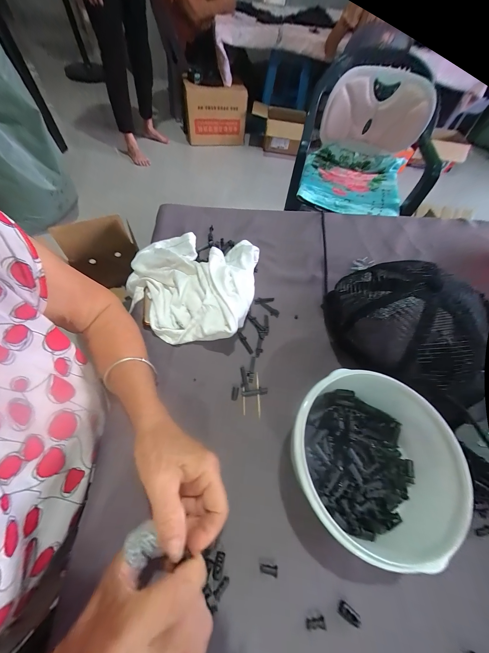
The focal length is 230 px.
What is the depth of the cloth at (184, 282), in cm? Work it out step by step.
Opposite edges: (126, 288), (254, 288)
Physical size: about 21.0 cm
Apparent size = 254 - 126 = 128 px
Depth = focal length * physical size / apparent size = 230 * 21.0 / 128 = 37.7 cm
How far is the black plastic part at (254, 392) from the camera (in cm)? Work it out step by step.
Opposite edges: (241, 395), (267, 389)
Physical size: about 3.7 cm
Apparent size = sqrt((267 - 241)^2 + (395 - 389)^2) = 27 px
Depth = focal length * physical size / apparent size = 230 * 3.7 / 27 = 31.5 cm
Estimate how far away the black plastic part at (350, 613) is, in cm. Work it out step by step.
Opposite edges: (338, 603), (360, 626)
Physical size: about 3.0 cm
Apparent size = sqrt((360 - 338)^2 + (626 - 603)^2) = 32 px
Depth = focal length * physical size / apparent size = 230 * 3.0 / 32 = 21.6 cm
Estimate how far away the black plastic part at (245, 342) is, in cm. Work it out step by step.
Opposite edges: (238, 331), (252, 354)
Physical size: about 4.1 cm
Apparent size = sqrt((252 - 238)^2 + (354 - 331)^2) = 27 px
Depth = focal length * physical size / apparent size = 230 * 4.1 / 27 = 34.9 cm
